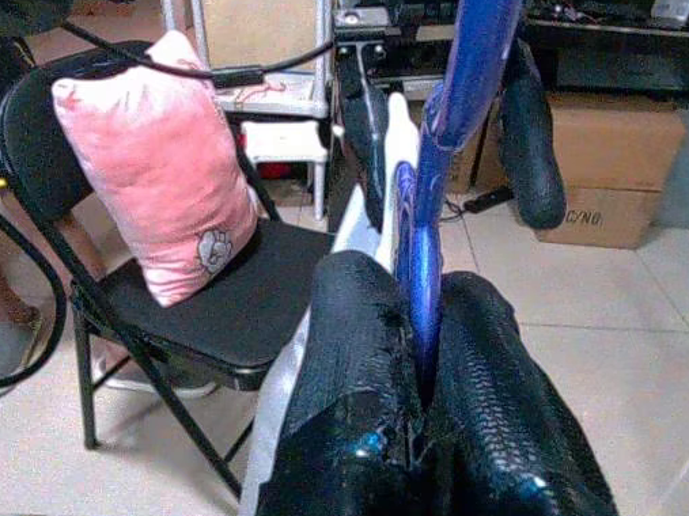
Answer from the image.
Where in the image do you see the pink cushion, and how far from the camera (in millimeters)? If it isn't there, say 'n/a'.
[156, 162], 833 mm

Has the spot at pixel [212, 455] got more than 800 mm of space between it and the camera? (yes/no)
Yes.

